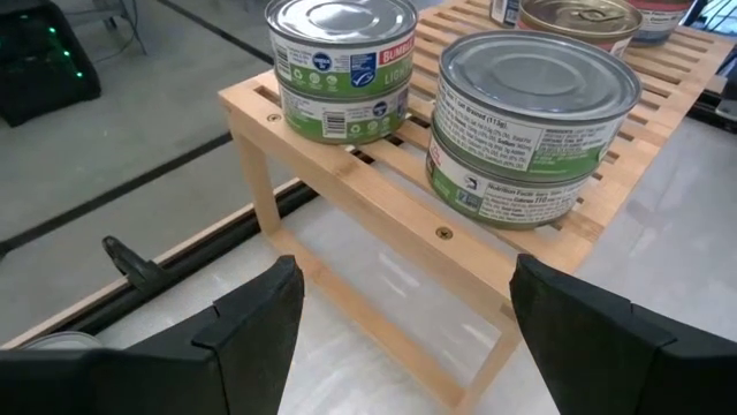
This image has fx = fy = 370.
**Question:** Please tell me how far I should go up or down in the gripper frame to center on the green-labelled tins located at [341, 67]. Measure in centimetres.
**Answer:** up 6.0 cm

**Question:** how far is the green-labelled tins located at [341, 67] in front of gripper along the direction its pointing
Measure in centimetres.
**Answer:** 10.8 cm

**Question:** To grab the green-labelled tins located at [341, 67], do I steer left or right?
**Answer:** left

